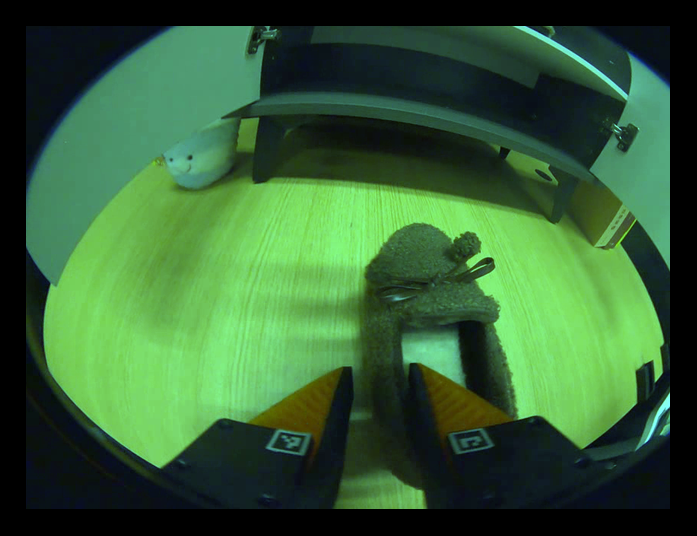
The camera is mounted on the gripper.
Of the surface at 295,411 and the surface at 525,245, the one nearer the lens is the surface at 295,411.
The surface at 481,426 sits 70 mm from the camera.
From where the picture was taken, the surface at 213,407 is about 142 mm away.
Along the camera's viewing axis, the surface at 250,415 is 142 mm out.
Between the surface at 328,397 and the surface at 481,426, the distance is 77 mm.
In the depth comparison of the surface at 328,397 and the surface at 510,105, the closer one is the surface at 328,397.
